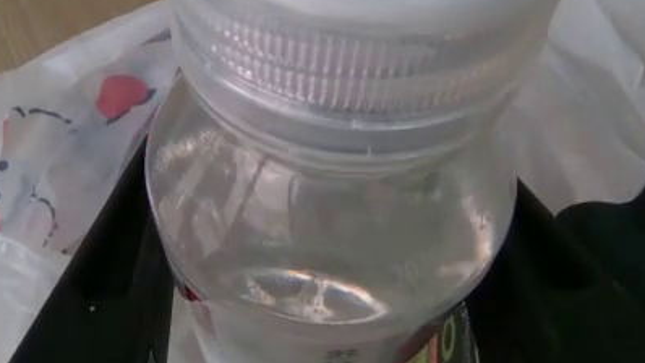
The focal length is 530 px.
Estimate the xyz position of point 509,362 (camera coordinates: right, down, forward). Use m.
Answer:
(0.030, 0.029, 0.089)

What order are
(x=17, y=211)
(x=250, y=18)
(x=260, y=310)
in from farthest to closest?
(x=17, y=211) → (x=260, y=310) → (x=250, y=18)

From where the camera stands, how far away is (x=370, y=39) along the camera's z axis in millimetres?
53

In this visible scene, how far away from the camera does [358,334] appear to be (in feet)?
0.261

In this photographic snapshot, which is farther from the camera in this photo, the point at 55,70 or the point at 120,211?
the point at 55,70

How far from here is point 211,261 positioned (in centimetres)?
7.7

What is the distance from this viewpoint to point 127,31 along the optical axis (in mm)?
220

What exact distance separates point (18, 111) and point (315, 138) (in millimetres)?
191

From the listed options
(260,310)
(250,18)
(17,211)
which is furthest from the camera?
(17,211)

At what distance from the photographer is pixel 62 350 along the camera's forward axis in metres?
0.070

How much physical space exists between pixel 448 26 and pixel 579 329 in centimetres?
4.9

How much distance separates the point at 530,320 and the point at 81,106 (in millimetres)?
200

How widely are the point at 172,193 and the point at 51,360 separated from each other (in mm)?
28

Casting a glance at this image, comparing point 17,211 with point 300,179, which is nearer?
point 300,179

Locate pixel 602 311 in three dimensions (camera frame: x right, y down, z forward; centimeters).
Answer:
(4.0, 1.9, 8.1)

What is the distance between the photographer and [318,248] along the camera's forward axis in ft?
0.243

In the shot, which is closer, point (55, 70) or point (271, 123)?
point (271, 123)

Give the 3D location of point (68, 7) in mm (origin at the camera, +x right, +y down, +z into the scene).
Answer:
(-176, -121, 343)

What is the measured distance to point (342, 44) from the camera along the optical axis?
53mm

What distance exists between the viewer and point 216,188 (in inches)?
2.88

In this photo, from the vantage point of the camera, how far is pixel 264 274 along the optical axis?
0.248ft

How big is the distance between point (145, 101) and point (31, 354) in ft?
0.605

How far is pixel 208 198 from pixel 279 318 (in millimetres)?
21
